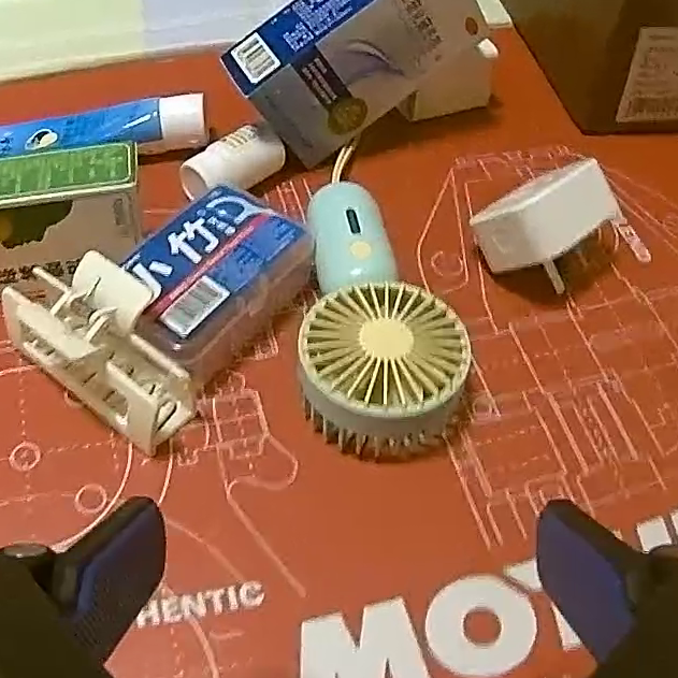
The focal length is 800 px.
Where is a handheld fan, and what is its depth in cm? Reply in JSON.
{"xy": [379, 355], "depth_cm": 28.5}
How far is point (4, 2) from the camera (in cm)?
48.8
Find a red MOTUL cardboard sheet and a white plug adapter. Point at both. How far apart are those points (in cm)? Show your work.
Red MOTUL cardboard sheet: at (642, 388), depth ≈ 32.7 cm
White plug adapter: at (547, 227), depth ≈ 32.5 cm
Gap in the image plane ≈ 8.0 cm
Depth gap = 32.7 - 32.5 = 0.2 cm
Straight-line distance = √(gap in the image plane² + depth gap²) = √(8.0² + 0.2²) = 8.0 cm
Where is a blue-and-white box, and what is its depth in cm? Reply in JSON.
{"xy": [364, 44], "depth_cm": 35.5}
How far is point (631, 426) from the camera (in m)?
0.314
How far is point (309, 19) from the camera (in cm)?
35.2
